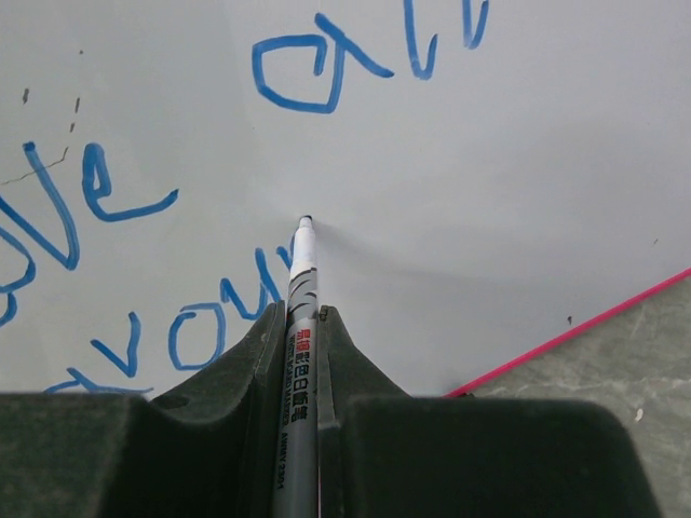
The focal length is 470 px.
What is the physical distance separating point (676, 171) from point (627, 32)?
0.085 meters

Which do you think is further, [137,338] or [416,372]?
[416,372]

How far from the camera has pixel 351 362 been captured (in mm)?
97

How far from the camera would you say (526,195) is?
21.0 cm

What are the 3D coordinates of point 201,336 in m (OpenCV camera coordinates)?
(-0.064, 0.034, 0.203)

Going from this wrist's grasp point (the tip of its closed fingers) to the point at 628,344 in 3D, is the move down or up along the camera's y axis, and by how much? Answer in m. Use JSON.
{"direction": "down", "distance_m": 0.037}

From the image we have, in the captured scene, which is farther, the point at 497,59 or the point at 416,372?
the point at 416,372

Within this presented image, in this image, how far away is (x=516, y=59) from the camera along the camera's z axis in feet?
0.561

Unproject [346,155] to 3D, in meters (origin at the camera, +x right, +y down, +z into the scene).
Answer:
(0.000, -0.038, 0.173)

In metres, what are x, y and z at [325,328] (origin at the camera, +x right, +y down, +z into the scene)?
(-0.005, 0.018, 0.120)

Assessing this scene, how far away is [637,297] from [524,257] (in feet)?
0.340

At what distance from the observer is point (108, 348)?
19.2 centimetres

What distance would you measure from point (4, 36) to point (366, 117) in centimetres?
11.1

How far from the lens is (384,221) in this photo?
19.6 centimetres

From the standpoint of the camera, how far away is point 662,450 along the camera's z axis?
11.72 inches

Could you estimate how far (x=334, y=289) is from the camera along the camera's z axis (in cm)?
21.0

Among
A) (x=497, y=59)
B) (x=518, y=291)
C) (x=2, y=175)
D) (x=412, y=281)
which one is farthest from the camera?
(x=518, y=291)

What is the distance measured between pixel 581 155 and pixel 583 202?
1.05 inches

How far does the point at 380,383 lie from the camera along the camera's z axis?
3.38 inches

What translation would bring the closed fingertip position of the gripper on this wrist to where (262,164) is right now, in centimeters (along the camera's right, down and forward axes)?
(-1.6, -5.2, 1.7)

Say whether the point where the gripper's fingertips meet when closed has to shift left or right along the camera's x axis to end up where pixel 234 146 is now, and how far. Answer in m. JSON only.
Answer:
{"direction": "left", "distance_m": 0.025}

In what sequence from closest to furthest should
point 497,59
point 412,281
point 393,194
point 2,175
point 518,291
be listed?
point 2,175
point 497,59
point 393,194
point 412,281
point 518,291

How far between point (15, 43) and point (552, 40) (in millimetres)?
173

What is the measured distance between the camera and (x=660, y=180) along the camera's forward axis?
23.0cm

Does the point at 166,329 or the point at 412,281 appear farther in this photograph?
the point at 412,281

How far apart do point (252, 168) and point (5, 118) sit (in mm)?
76

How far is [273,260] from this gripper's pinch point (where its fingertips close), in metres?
0.049
